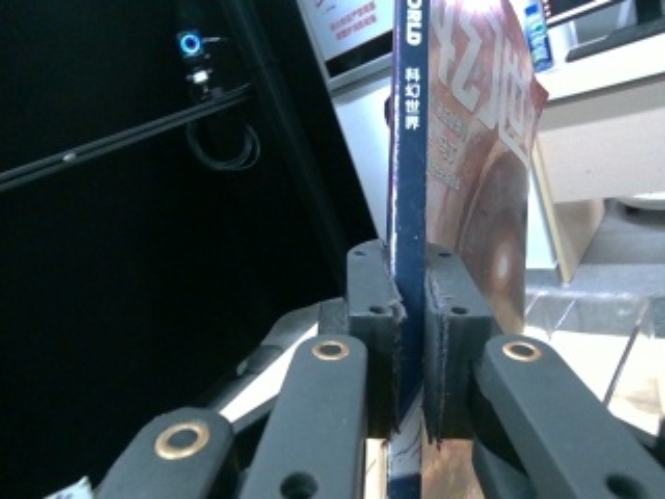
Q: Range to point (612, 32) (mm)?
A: about 1572 mm
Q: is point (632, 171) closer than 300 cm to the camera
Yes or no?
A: yes
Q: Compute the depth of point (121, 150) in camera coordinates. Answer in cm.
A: about 144.3 cm
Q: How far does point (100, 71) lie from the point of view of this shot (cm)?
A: about 137.8 cm
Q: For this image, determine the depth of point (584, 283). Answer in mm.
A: about 1566 mm
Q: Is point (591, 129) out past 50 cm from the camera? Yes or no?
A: yes
